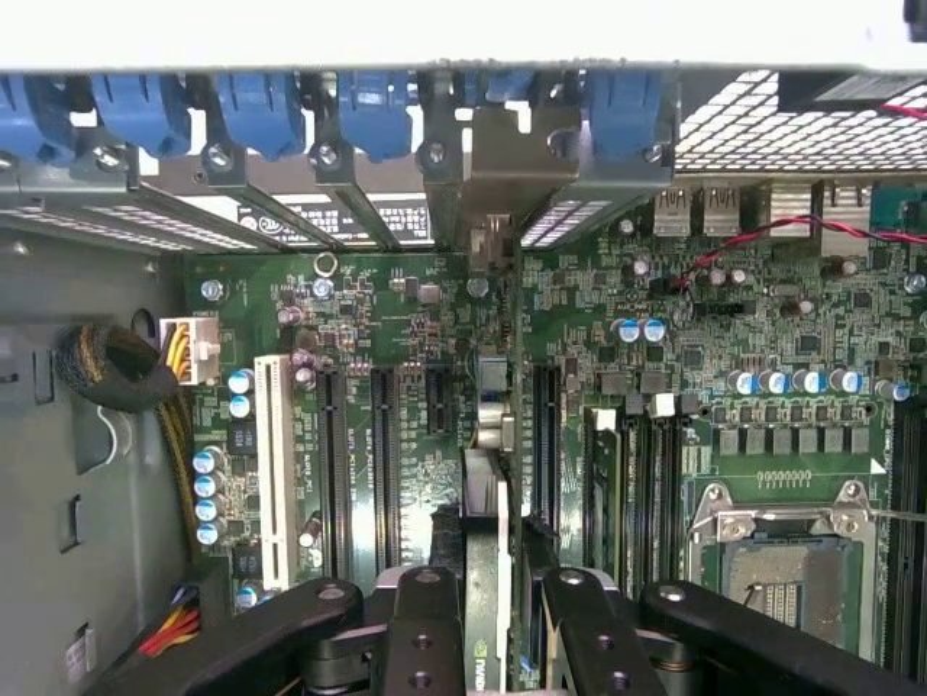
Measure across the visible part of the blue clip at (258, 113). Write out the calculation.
True size ≈ 1.2 cm
Edges: (224, 122), (299, 104)
Apparent size = √((299 − 224)² + (122 − 104)²) = 77 px
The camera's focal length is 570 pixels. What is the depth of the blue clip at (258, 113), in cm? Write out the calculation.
Depth = focal length × true size / apparent size = 570 × 1.2 / 77 = 8.9 cm
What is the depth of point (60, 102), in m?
0.098
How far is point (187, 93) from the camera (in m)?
0.098
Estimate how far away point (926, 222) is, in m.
0.216
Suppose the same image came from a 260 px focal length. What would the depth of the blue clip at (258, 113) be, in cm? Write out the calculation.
Depth = focal length × true size / apparent size = 260 × 1.2 / 77 = 4.1 cm
